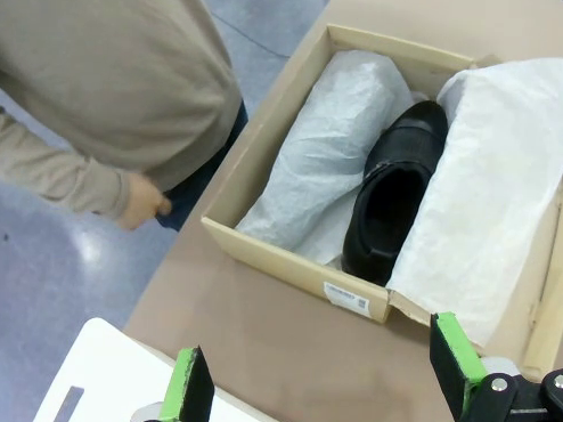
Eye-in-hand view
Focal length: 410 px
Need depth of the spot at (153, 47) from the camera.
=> 54.9 centimetres.
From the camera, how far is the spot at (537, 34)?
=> 62.0 centimetres.
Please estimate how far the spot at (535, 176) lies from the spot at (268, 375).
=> 39.7 centimetres.
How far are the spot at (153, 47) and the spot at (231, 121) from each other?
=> 27.4 centimetres.
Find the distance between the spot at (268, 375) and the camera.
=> 46.8 centimetres.
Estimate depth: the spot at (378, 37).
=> 51.3 centimetres.
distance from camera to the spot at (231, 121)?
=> 80.1 centimetres.
